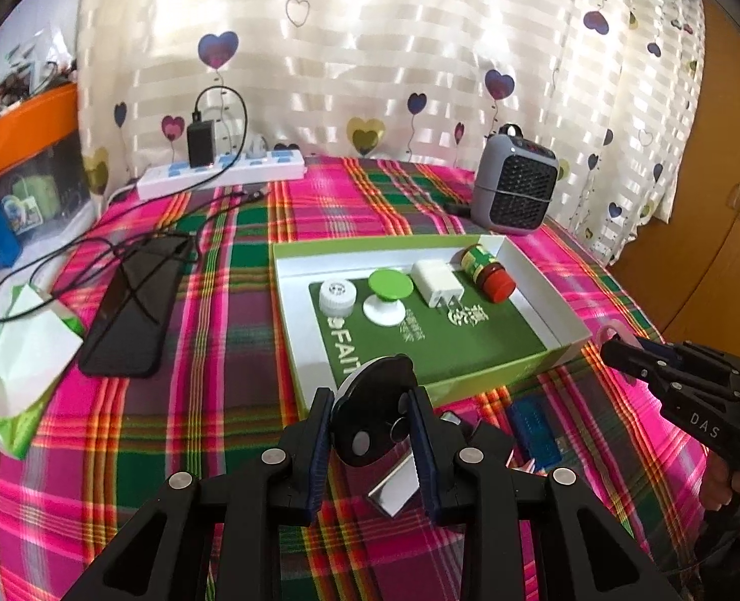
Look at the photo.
Q: Which would the camera see as farther away: the green-and-white box lid @ (536, 281) or the power strip @ (259, 171)?
A: the power strip
Q: Checking: how far is the point at (429, 65) from my camera right now?
A: 41.8 centimetres
Q: Guess how far the white charger plug @ (437, 282) is from the lens.
A: 25.2 centimetres
Q: Which is the more distant of the phone @ (131, 311) and the red-capped jar @ (488, 273)?
A: the red-capped jar
Q: Looking at this photo, what's the depth of the blue block @ (536, 428)?
A: 17.3 centimetres
Q: Is the silver bar @ (394, 488) nearer the camera than the point at (330, 173), or is it the reverse?
A: the silver bar @ (394, 488)
